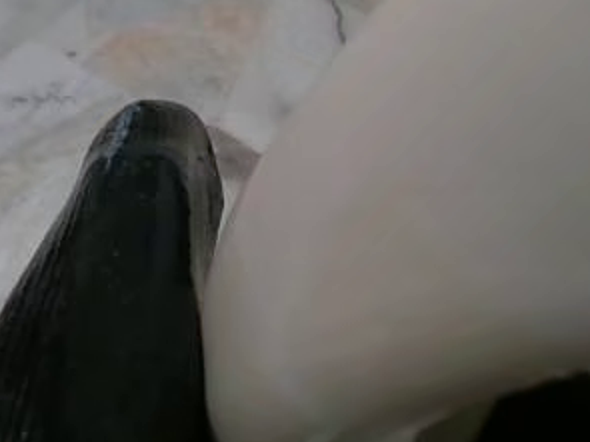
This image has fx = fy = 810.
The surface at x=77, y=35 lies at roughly 43 inches from the camera.
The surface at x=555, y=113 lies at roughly 3 inches from the camera.
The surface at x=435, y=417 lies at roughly 3 inches from the camera.
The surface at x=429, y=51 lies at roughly 3 inches from the camera.
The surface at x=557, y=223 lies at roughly 3 inches from the camera.
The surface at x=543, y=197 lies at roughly 3 inches from the camera.
